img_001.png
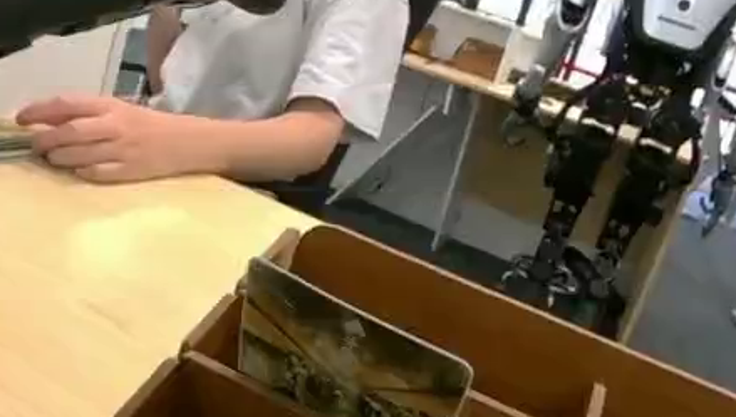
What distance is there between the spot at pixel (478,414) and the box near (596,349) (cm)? 4.0
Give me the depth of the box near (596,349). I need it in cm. 19.8
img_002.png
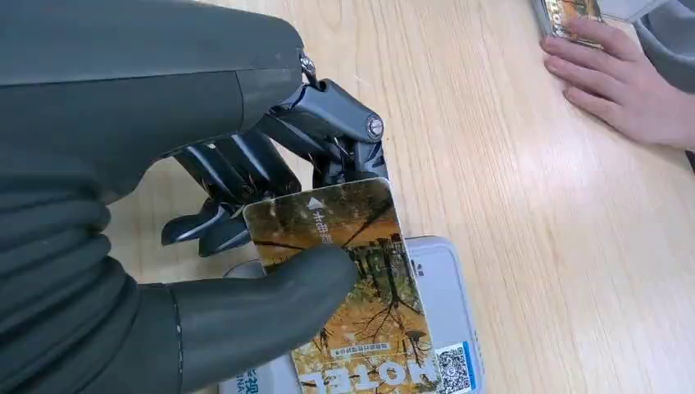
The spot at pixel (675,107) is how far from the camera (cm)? 23.9
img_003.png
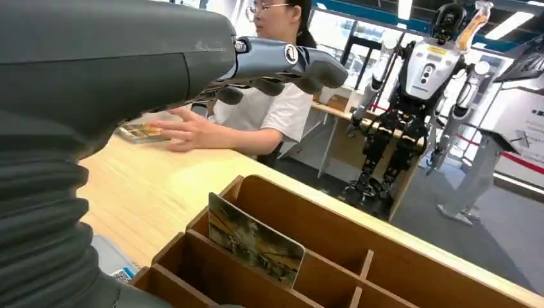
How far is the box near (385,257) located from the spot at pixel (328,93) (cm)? 274.2
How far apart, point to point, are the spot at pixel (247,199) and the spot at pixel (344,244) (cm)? 7.1
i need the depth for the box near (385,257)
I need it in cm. 16.5
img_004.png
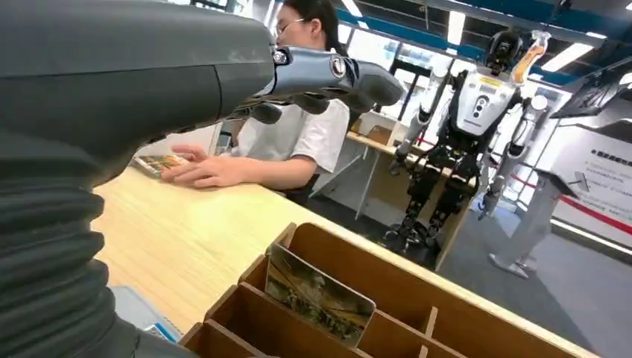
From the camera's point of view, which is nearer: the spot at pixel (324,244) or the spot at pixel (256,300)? spot at pixel (256,300)
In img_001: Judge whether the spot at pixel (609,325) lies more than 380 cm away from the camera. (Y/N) N
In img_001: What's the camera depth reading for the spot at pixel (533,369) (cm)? 20.5
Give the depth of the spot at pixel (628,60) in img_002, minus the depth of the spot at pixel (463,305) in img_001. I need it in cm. 3.4
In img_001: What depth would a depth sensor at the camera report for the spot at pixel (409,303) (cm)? 21.3
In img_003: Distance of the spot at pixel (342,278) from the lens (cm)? 14.7
